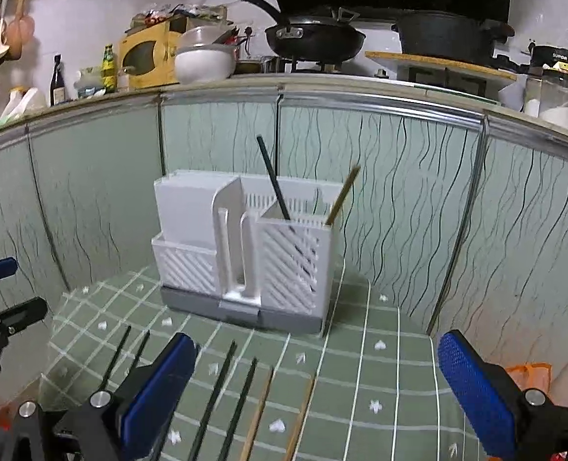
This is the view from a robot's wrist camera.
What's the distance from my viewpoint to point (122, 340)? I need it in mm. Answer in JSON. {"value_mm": 351}
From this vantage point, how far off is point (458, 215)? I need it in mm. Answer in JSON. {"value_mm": 534}
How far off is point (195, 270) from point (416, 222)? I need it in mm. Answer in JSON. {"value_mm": 452}
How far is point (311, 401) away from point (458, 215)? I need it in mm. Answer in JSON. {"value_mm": 460}
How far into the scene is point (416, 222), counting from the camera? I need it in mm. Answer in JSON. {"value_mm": 592}
